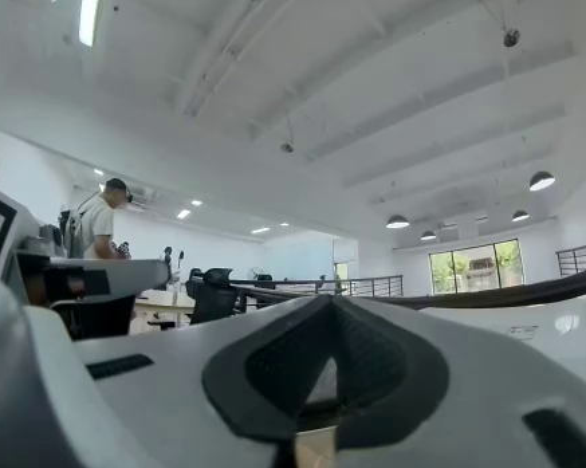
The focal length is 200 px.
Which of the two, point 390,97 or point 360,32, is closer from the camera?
point 360,32

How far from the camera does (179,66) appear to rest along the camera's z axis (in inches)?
84.13

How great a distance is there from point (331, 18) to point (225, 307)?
3.157m

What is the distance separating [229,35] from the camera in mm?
1578

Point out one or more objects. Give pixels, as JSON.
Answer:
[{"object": "microwave", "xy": [529, 331]}]

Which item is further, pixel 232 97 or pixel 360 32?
pixel 232 97

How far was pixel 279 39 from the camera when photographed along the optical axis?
5.946ft

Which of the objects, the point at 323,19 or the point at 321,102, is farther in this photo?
the point at 321,102

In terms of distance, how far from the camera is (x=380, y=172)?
14.891ft

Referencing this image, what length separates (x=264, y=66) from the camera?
222.3 centimetres

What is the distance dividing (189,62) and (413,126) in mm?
3904

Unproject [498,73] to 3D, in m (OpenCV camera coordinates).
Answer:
(3.006, -2.317, 1.449)

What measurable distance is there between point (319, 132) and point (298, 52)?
68.75 inches

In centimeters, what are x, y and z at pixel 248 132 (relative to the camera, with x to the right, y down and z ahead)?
(-92.4, -195.9, 366.6)

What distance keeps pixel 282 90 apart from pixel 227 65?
0.941 meters

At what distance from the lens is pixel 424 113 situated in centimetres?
265.9

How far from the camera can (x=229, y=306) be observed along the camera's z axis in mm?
1679

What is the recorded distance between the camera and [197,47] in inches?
73.30
